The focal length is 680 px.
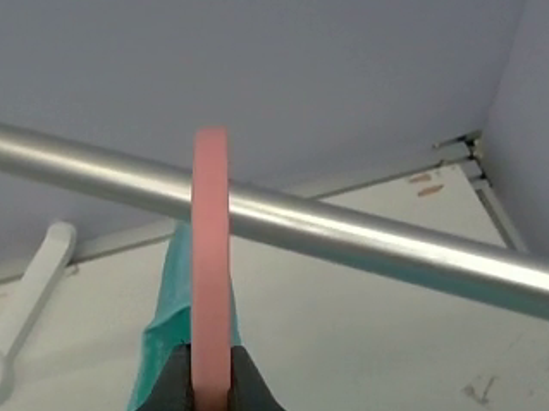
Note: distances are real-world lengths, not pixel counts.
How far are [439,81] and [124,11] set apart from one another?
0.351 metres

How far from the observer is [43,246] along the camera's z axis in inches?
28.33

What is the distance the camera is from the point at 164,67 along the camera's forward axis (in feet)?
2.044

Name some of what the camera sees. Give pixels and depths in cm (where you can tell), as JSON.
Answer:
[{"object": "silver rack rod", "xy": [0, 147], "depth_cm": 26.1}, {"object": "pink hanger", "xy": [210, 239]}]

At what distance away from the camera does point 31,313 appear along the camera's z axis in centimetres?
68.1

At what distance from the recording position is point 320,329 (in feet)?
2.234

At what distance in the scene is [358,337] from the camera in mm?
675

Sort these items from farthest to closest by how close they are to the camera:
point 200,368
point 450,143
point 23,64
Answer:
point 450,143, point 23,64, point 200,368

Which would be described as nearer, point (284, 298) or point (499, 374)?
point (499, 374)

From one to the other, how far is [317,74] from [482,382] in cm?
33.7

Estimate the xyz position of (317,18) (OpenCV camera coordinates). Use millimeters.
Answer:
(38, -169, 635)

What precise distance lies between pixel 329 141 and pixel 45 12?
34.3 centimetres

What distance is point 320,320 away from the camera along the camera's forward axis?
0.686 metres

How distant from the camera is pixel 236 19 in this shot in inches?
23.97

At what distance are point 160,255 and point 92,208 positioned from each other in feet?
0.298

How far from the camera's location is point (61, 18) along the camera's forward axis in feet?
1.812

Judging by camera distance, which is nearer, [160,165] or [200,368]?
[200,368]

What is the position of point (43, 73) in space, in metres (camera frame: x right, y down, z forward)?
(-0.201, -0.115, 0.586)
